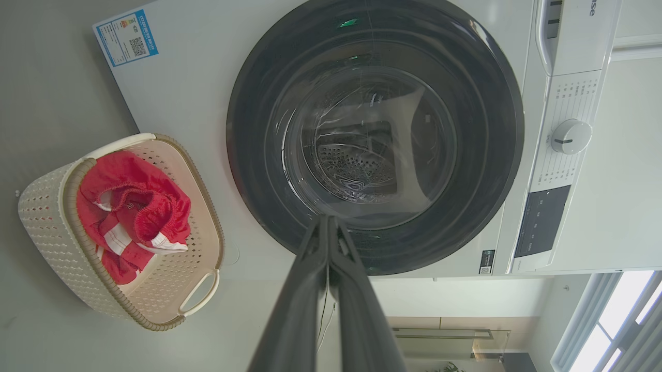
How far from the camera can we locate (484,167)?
0.369m

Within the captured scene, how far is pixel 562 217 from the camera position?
0.409 metres

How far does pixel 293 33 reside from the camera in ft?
1.093

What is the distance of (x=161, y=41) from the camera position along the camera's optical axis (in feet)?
1.204

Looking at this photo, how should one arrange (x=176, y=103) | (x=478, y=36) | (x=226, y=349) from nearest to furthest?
(x=478, y=36) < (x=176, y=103) < (x=226, y=349)

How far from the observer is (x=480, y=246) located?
0.455m

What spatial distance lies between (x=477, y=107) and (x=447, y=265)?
29.8cm

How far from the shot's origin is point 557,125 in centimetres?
34.3

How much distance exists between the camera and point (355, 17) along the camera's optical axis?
0.326 metres

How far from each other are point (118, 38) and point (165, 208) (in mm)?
270

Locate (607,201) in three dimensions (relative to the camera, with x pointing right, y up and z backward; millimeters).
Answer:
(443, -3, -386)

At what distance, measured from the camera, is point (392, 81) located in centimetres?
39.7

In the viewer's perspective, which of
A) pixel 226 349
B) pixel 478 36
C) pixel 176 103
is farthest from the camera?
pixel 226 349

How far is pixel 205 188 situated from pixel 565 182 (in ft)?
1.961

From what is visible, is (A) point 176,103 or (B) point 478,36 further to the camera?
(A) point 176,103

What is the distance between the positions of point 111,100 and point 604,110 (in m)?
0.752

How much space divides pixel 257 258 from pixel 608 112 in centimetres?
64.0

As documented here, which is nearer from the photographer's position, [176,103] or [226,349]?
[176,103]

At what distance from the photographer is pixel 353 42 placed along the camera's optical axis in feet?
1.163

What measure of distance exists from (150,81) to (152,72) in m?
0.016

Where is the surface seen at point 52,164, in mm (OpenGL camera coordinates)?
(-423, 54, -364)

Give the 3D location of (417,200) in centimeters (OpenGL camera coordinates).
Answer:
(15.8, -0.2, -46.4)
